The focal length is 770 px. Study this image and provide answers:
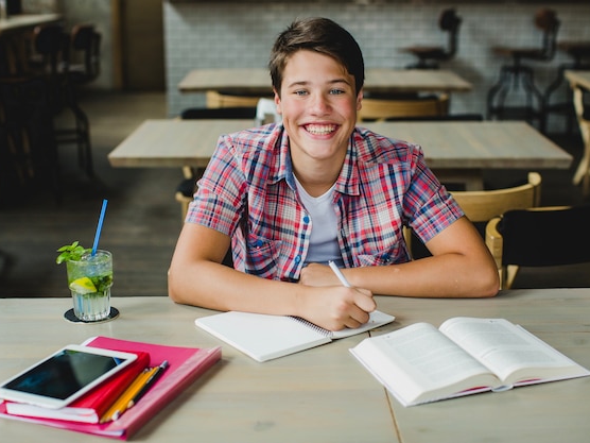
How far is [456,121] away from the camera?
144 inches

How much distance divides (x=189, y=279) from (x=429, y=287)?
0.50 meters

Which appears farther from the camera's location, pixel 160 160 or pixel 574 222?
pixel 160 160

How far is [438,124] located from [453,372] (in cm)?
242

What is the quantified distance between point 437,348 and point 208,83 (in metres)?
3.76

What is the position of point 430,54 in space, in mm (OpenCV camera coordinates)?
(1243, -1530, 7042)

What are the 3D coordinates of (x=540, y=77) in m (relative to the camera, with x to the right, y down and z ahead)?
(2.43, -1.43, 7.59)

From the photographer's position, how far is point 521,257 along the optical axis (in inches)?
81.9

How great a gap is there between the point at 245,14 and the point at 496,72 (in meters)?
2.53

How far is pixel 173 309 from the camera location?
152 cm

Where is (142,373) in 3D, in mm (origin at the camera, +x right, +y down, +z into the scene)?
(-237, 236, 1189)

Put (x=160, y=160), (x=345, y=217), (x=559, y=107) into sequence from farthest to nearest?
1. (x=559, y=107)
2. (x=160, y=160)
3. (x=345, y=217)

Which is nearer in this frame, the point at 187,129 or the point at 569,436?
the point at 569,436

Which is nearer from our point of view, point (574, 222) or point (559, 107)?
point (574, 222)

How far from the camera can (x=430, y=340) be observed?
4.31 feet

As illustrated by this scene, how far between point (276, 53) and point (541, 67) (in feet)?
21.2

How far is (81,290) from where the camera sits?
1.43 m

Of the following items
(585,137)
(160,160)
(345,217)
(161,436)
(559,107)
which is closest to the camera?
(161,436)

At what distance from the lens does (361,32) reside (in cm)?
742

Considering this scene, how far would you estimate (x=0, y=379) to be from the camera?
1211 mm

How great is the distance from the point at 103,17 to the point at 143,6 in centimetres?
58

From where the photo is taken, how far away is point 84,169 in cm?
608

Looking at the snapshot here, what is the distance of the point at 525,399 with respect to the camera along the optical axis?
3.82 feet
